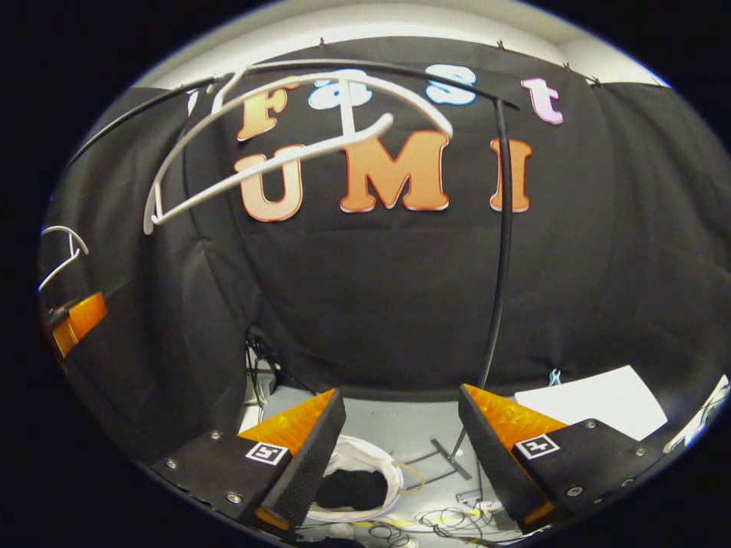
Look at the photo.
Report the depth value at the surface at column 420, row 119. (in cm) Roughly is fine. 64
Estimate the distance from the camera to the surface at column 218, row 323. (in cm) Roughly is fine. 101
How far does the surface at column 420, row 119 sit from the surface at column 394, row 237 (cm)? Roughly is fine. 48
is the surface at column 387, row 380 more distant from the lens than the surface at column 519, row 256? yes
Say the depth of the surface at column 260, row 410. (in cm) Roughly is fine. 112
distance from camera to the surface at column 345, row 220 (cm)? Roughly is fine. 82
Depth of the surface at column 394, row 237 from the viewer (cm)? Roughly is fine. 83
